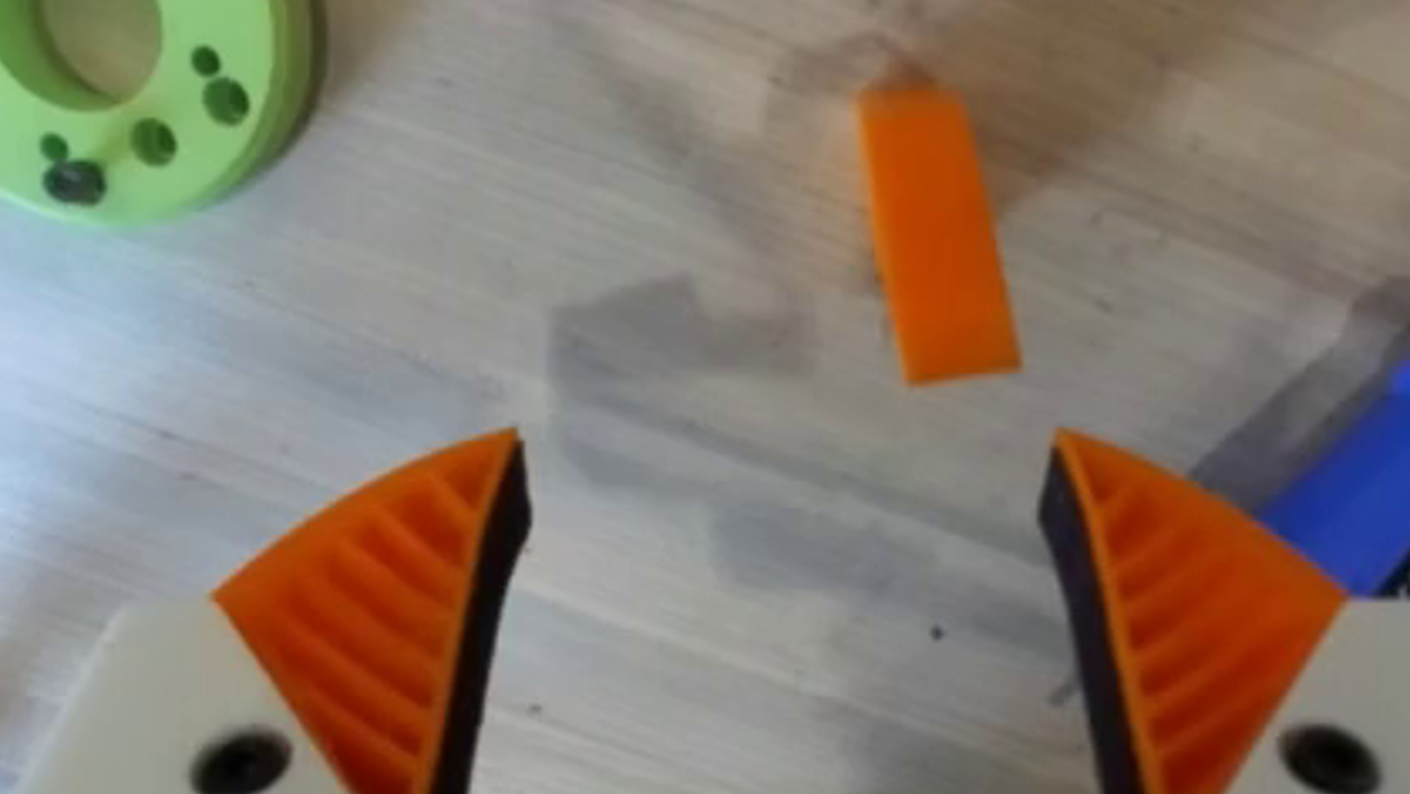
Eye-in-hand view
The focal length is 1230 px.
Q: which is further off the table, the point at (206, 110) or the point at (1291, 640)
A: point at (1291, 640)
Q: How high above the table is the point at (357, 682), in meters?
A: 0.199
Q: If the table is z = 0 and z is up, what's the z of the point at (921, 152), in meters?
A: 0.057
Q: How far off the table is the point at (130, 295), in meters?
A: 0.000
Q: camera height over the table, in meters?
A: 0.288
